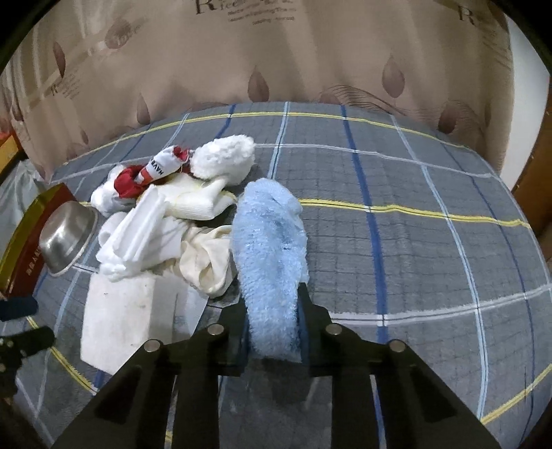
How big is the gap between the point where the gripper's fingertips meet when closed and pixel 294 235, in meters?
0.039

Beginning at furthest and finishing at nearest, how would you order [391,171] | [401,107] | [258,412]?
[401,107] > [391,171] > [258,412]

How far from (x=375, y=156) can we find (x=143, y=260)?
28.5cm

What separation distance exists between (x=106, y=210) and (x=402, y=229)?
33.6 cm

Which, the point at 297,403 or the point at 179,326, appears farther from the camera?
the point at 179,326

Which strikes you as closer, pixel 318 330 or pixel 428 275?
pixel 318 330

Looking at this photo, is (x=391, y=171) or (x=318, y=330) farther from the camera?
(x=391, y=171)

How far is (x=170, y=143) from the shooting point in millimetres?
324

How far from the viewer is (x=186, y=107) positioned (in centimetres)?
37.5

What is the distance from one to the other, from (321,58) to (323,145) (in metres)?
0.195

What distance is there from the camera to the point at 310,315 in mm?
87

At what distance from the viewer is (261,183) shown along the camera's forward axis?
0.145 metres

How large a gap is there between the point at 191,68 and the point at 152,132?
0.162m

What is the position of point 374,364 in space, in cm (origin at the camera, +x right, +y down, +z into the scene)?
(3.7, 4.8, 6.2)

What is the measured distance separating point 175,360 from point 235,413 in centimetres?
7.4

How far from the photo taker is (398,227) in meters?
0.178

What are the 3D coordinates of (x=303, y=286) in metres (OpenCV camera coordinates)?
(0.015, 0.028, 0.110)

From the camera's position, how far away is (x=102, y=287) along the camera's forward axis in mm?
107

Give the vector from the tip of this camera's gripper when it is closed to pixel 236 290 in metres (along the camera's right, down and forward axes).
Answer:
(-0.030, 0.006, 0.024)

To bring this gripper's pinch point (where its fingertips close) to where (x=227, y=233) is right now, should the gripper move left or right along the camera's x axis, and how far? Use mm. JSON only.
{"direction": "left", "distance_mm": 38}

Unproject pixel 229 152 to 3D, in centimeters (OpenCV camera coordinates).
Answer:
(-4.2, -7.5, 18.3)

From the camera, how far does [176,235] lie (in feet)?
0.468

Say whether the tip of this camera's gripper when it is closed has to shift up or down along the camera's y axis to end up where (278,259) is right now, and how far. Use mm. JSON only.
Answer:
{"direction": "up", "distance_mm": 22}

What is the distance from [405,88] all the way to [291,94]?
238mm

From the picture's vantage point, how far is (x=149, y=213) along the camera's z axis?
12.1 centimetres

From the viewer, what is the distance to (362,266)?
0.157 metres

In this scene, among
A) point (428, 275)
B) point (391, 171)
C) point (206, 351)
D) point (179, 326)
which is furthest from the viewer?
point (391, 171)
